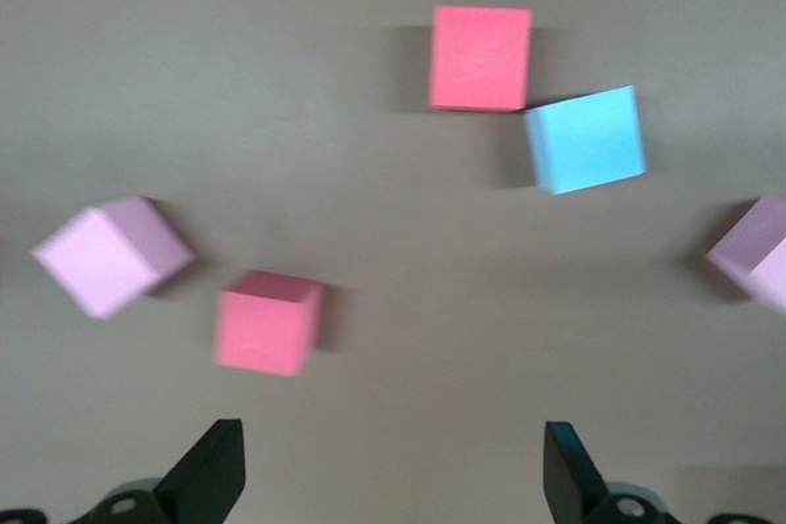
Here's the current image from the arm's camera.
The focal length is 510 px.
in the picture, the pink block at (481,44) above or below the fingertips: above
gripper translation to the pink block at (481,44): 46 mm to the right / 184 mm up / 180 mm forward
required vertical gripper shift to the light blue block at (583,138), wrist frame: 125 mm up
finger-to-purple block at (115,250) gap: 303 mm
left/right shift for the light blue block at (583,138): 115 mm to the right
